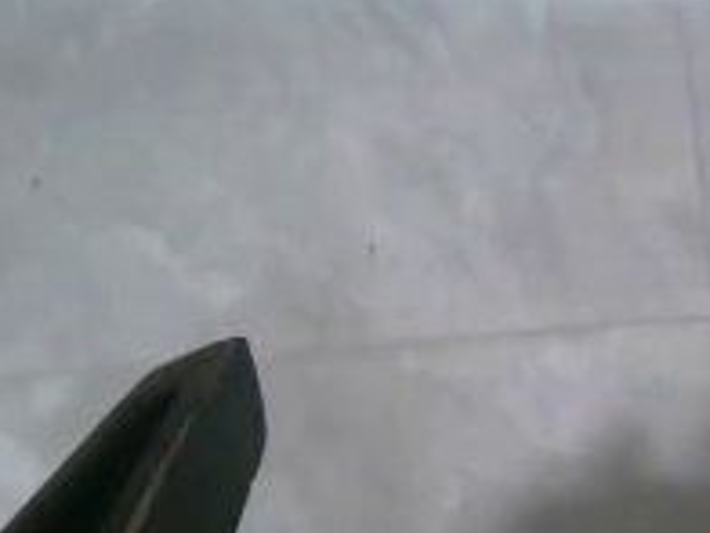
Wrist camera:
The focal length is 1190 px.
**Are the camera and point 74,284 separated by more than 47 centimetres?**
yes

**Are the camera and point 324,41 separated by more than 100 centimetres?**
no

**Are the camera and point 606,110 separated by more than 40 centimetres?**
yes

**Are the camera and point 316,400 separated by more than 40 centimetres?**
yes

